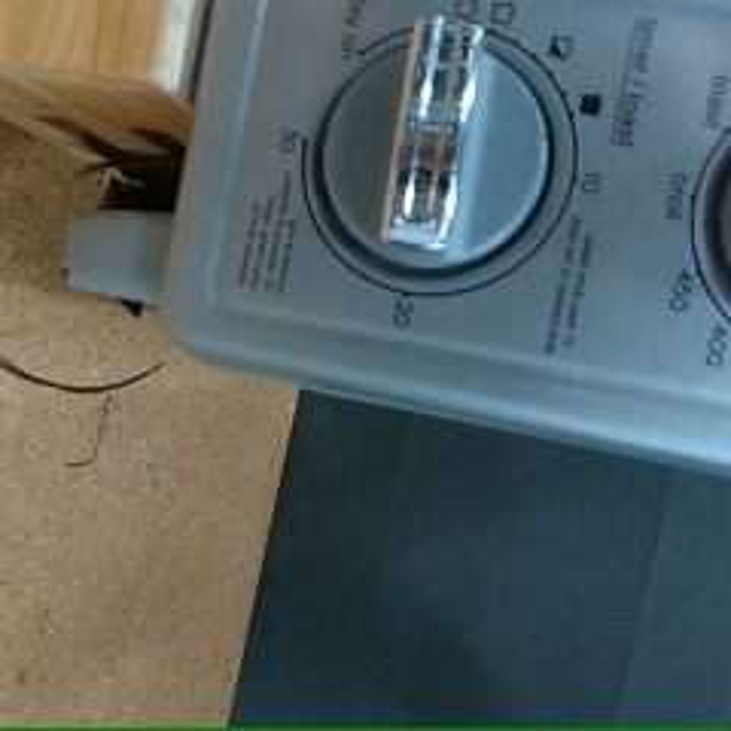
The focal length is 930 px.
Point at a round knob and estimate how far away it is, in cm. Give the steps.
Pixel: (434, 150)
Edge pixels: (349, 233), (522, 79)
Size in pixels = sqrt((522 - 349)**2 + (233 - 79)**2) = 232 px
Physical size ~ 3.5 cm
Depth = focal length * physical size / size in pixels = 930 * 3.5 / 232 = 14.0 cm
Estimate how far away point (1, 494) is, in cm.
26.1
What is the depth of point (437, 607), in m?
0.494
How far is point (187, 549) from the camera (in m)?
0.410
